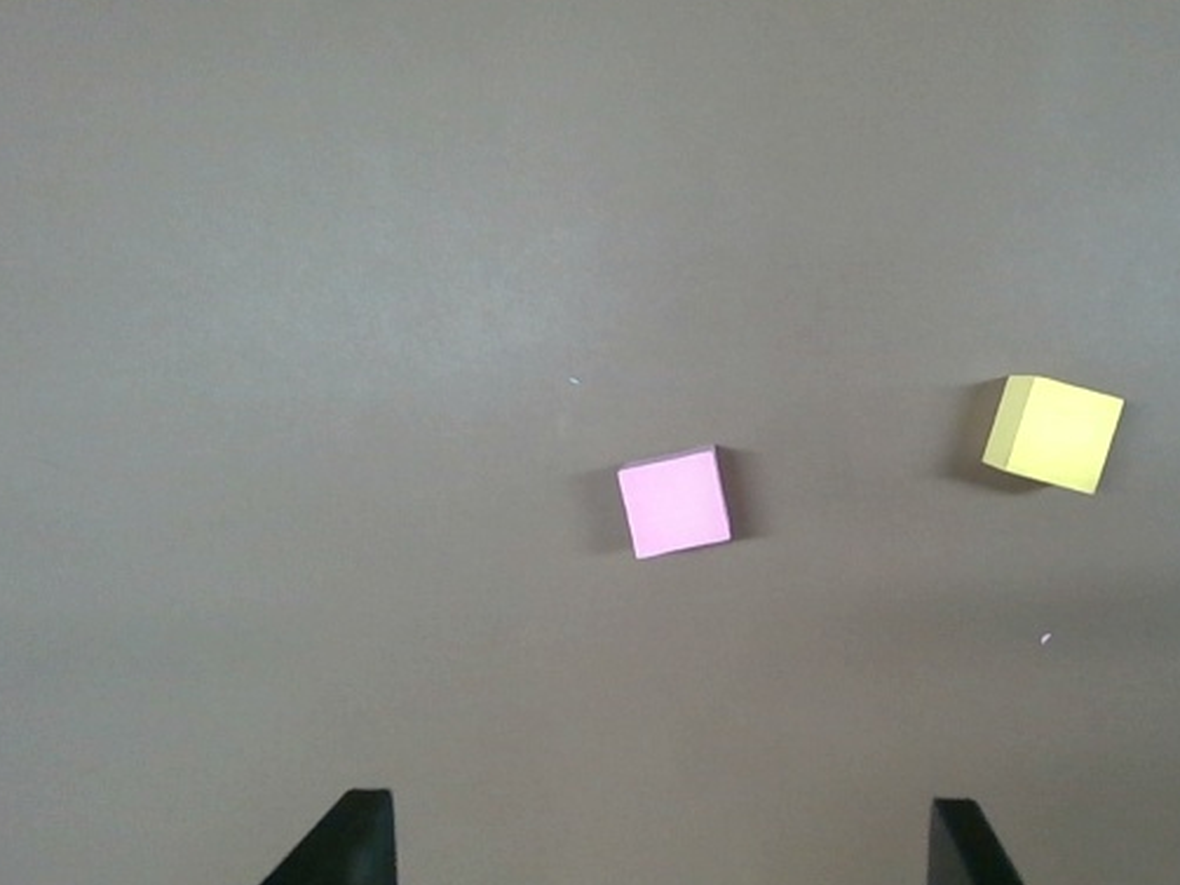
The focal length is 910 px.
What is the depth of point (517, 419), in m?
0.639
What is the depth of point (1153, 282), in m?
0.624
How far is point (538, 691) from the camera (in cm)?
66.6
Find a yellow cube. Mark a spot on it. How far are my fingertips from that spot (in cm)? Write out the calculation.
Where the fingertips would meet: pixel (663, 844), depth ~ 16.4 cm
Yellow cube: pixel (1059, 433), depth ~ 57.7 cm
Ahead = object depth - fingertip depth = 57.7 - 16.4 = 41.3 cm
Right of the fingertips ~ 22.6 cm
Down from the fingertips ~ -10.5 cm
Straight-line distance = sqrt(ahead**2 + right**2 + down**2) = sqrt(41.3**2 + 22.6**2 + (-10.5)**2) = 48.2 cm
